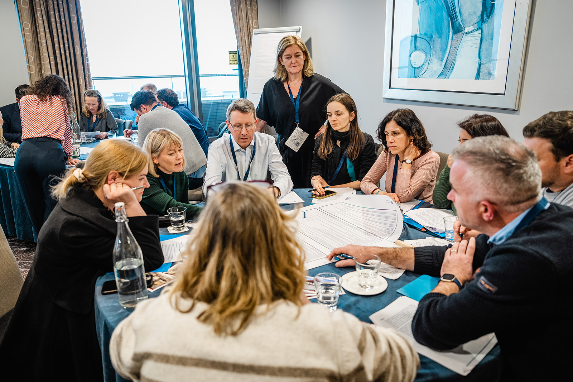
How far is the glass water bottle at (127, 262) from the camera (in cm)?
121.7
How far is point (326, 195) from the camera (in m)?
2.365
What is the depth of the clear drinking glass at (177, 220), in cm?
185.8
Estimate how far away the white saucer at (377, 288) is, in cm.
128.1
